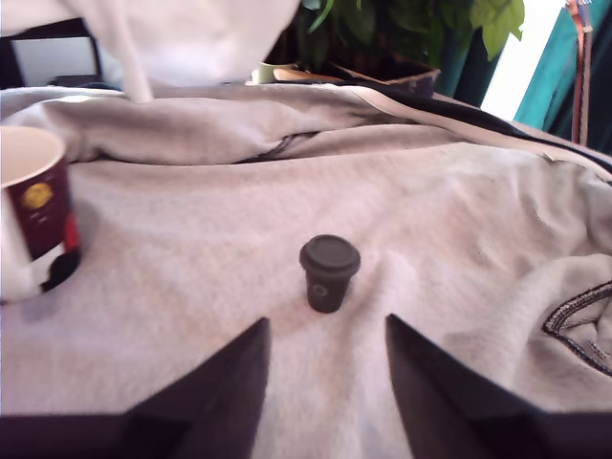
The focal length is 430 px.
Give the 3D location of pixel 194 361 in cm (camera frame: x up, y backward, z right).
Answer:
(-6.6, -21.5, -5.7)

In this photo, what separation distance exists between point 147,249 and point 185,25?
0.652 feet

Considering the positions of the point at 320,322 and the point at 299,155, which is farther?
the point at 299,155

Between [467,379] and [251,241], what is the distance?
0.219 m

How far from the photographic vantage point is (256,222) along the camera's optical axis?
31.4cm

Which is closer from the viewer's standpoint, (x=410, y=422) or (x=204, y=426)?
(x=204, y=426)

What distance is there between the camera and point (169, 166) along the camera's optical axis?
0.346 metres

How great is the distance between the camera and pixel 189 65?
1.283 feet

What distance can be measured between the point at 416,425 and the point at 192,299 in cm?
17.2

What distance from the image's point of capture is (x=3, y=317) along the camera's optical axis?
0.778 feet

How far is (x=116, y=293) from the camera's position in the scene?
0.252 metres

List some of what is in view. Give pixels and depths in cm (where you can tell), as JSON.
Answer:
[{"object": "red coffee cup", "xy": [33, 220]}, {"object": "grey coffee capsule", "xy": [330, 273], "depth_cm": 20.3}]

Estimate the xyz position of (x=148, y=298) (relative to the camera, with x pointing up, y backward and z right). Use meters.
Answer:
(-0.041, -0.249, -0.092)

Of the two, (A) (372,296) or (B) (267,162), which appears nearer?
(A) (372,296)

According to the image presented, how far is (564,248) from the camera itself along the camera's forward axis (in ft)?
0.973

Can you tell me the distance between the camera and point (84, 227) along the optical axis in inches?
11.74

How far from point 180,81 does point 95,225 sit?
0.549 ft

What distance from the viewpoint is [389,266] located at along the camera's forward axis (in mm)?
267
